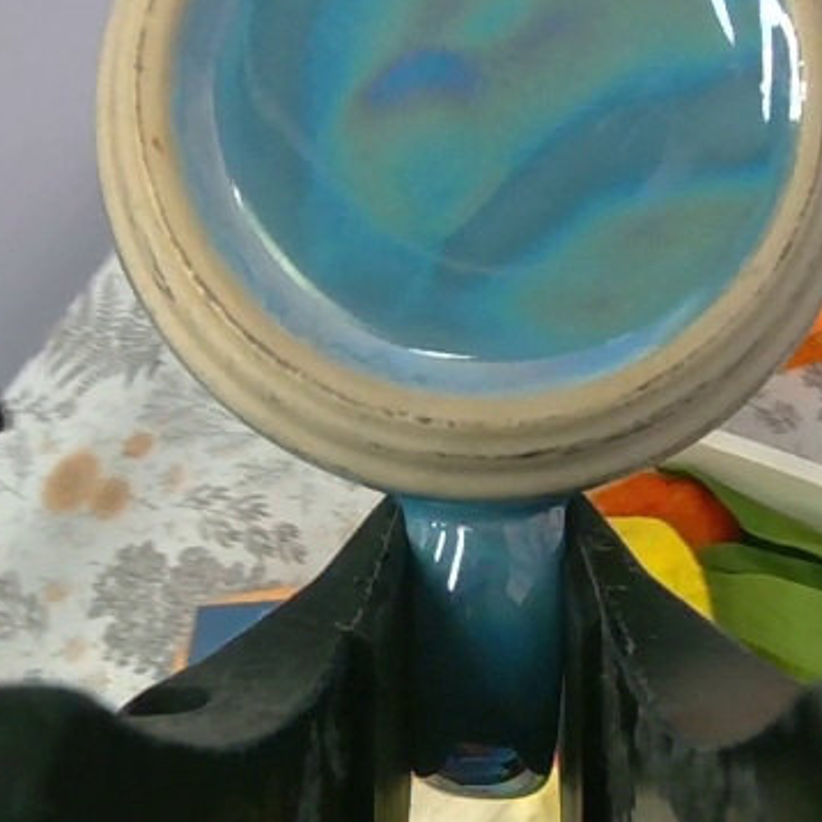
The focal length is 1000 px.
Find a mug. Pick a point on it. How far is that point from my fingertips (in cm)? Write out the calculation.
Where the fingertips would meet: at (486, 514), depth ≈ 14.9 cm
Mug: at (485, 106), depth ≈ 10.3 cm
Ahead = object depth - fingertip depth = 10.3 - 14.9 = -4.6 cm
Right of the fingertips ≈ 0.0 cm
Down from the fingertips ≈ -4.8 cm
Distance = sqrt(ahead^2 + right^2 + down^2) = sqrt((-4.6)^2 + 0.0^2 + (-4.8)^2) = 6.6 cm
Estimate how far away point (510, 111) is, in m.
0.103
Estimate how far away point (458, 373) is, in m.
0.099
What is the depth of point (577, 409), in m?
0.096
